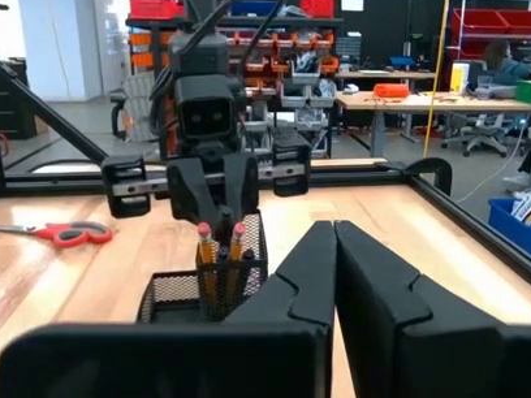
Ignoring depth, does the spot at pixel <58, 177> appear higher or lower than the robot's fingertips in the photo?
Higher.
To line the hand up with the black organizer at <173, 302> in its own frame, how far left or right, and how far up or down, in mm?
Left by 122 millimeters, down by 210 millimeters.
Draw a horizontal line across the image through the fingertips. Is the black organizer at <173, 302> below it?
Yes.
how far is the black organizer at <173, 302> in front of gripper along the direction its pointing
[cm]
24 centimeters.
